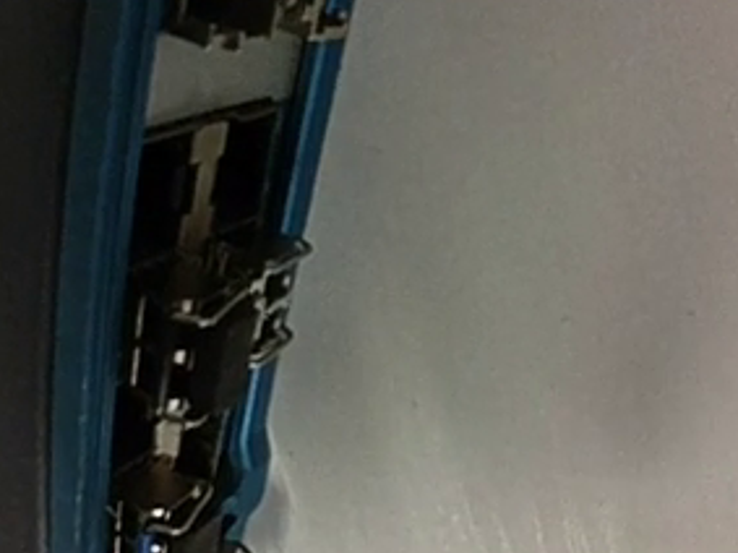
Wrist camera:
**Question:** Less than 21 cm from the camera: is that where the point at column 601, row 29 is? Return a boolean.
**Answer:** true

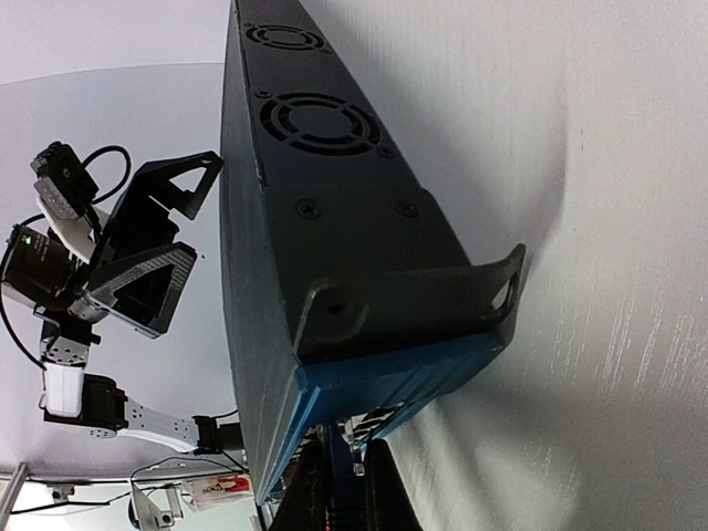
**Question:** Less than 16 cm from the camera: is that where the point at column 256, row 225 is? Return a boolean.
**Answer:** true

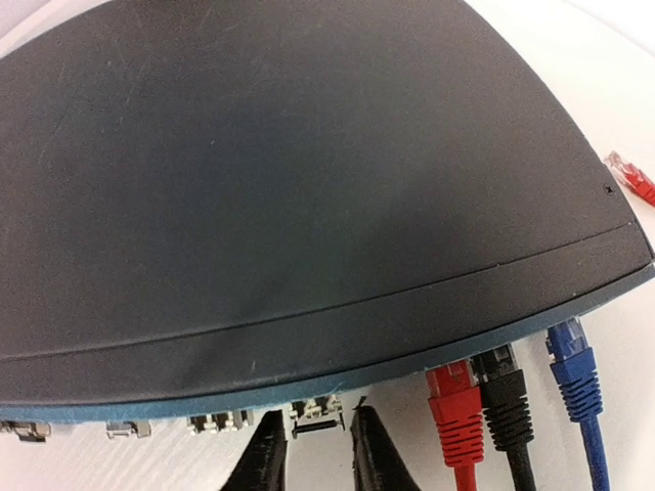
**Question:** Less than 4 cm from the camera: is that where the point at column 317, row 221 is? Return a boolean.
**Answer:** false

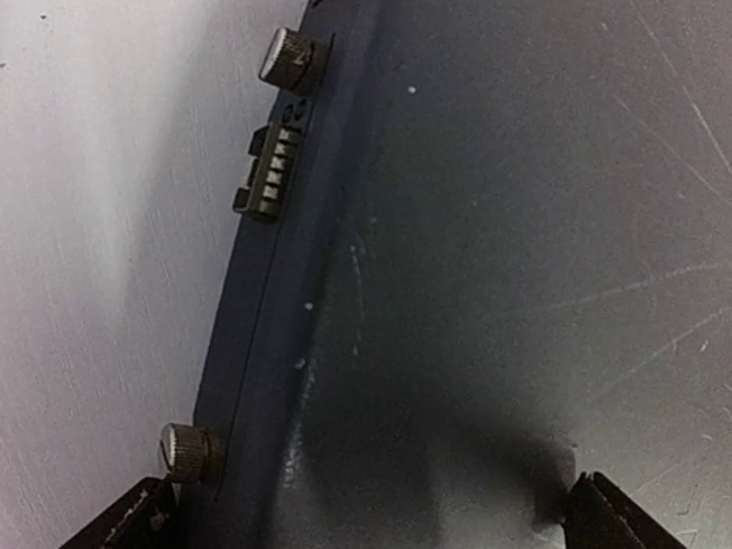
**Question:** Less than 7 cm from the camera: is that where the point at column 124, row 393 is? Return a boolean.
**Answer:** false

